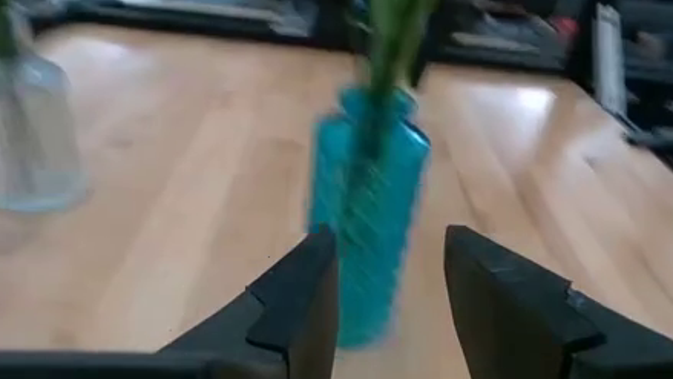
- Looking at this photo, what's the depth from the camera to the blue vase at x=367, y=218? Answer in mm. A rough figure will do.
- around 220 mm
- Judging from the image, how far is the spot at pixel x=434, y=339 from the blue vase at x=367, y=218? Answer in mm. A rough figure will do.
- around 103 mm
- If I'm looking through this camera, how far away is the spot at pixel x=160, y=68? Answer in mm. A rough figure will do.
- around 587 mm
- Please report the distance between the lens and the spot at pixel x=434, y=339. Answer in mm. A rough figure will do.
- around 282 mm
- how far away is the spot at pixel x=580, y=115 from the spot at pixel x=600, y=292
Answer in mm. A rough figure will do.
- around 339 mm
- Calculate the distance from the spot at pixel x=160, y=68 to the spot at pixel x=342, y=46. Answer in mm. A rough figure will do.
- around 257 mm
